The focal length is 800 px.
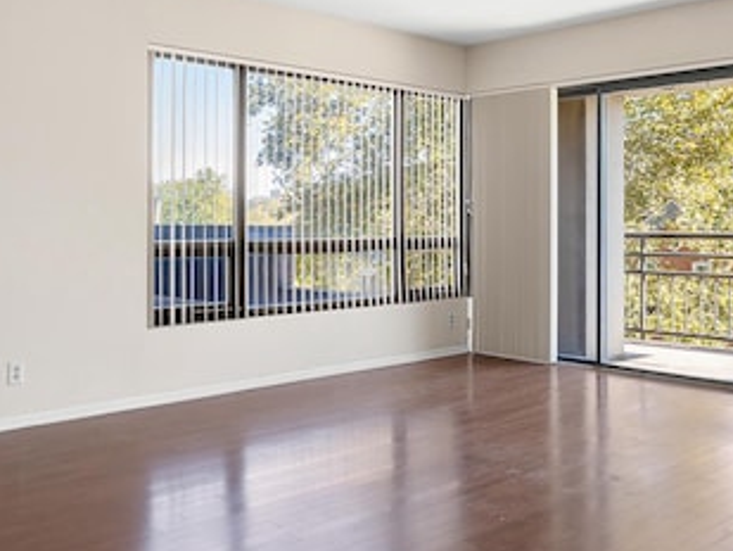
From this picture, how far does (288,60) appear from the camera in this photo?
5.93 meters

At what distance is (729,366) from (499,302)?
1.92 metres

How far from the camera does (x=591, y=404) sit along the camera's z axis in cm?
539

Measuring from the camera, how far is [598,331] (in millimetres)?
6711

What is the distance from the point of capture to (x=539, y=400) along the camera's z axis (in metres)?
5.51

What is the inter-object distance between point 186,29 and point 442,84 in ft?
8.49

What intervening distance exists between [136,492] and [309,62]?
141 inches

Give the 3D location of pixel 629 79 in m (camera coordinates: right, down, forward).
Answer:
(2.09, -1.56, 6.27)

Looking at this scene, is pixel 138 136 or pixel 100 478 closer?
pixel 100 478

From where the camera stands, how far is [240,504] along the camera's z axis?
3.54 meters

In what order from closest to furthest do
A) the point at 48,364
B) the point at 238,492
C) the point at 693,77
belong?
the point at 238,492 → the point at 48,364 → the point at 693,77

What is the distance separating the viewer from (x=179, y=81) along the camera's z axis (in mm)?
5398

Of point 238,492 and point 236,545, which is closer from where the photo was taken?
point 236,545

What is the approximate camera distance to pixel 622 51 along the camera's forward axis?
618 centimetres

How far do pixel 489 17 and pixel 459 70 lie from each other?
3.45ft

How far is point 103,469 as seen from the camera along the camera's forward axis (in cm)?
402

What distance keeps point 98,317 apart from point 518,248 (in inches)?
141

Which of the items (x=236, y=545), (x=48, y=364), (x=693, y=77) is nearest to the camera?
(x=236, y=545)

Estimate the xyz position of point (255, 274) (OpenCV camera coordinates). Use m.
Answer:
(-0.81, -0.02, 5.85)

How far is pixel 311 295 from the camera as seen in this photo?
246 inches

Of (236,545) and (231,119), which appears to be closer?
(236,545)

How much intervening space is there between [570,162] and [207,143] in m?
3.12

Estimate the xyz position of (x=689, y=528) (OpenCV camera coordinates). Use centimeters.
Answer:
(128, 99, 327)
